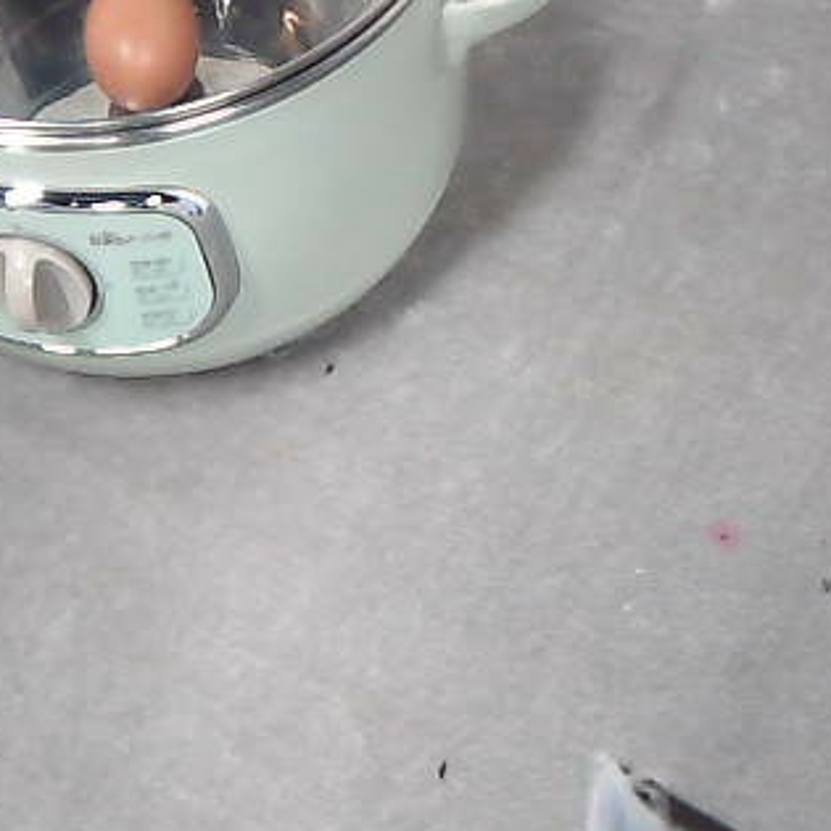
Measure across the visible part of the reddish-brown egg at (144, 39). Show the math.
Real size: about 4.1 cm
Edge pixels: (85, 39), (199, 39)
Size in the image = 199 - 85 = 114 px
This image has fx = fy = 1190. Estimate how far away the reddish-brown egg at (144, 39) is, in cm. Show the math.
Distance = focal length * real size / size in the image = 1190 * 4.1 / 114 = 42.8 cm
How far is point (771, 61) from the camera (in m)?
0.512
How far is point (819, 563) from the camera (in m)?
0.414
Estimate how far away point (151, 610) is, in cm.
42.5
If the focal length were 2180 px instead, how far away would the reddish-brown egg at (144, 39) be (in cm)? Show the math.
Distance = focal length * real size / size in the image = 2180 * 4.1 / 114 = 78.4 cm
